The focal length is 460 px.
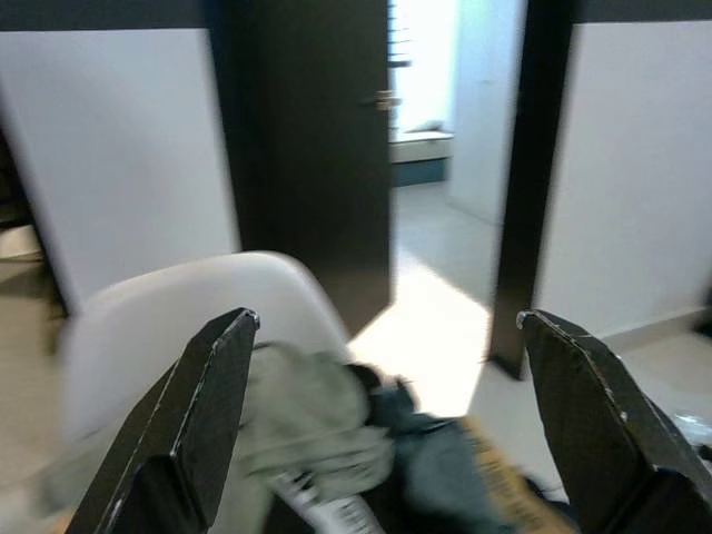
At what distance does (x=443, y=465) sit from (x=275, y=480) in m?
0.132

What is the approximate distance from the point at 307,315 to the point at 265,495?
11.29 inches

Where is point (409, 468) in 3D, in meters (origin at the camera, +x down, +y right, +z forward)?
(0.159, 0.040, 0.352)

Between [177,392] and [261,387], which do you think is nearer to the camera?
[177,392]

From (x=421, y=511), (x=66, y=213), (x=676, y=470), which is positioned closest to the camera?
(x=676, y=470)

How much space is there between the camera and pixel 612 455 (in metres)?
0.072

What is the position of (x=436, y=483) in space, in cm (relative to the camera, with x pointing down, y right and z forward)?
(15.9, 5.7, 32.9)

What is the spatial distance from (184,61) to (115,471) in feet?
3.115

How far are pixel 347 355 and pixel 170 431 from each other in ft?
1.817

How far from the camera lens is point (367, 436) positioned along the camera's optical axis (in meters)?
0.392

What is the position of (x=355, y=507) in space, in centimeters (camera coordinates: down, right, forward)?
(18.2, -0.3, 33.8)

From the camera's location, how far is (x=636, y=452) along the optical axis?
0.067m

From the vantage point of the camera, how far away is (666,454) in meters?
0.065

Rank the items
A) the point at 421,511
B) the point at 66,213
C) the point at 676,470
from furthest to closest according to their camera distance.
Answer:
the point at 66,213 > the point at 421,511 > the point at 676,470

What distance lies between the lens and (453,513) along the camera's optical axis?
0.995 ft

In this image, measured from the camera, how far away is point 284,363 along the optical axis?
1.411 feet

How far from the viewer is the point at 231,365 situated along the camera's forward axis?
0.093m

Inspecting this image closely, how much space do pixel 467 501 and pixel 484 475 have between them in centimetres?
2.4

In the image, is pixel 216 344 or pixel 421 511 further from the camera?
pixel 421 511

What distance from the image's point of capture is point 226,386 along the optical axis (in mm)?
89

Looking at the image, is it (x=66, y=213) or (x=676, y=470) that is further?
(x=66, y=213)

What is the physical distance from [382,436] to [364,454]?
0.95 inches

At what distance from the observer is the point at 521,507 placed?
0.302 metres
